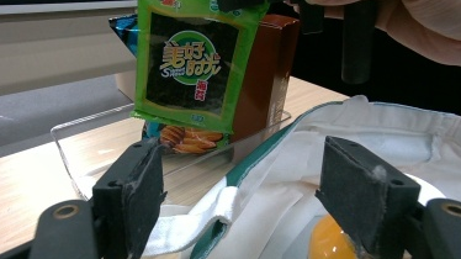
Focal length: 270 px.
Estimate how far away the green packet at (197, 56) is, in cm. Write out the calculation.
True span ≈ 10.5 cm
Edge pixels: (137, 48), (245, 64)
Span in the image = √((245 - 137)² + (64 - 48)²) = 109 px
Distance = focal length × true span / span in the image = 270 × 10.5 / 109 = 26.0 cm
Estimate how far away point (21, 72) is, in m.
1.252
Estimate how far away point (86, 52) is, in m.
1.402
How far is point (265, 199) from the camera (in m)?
0.302
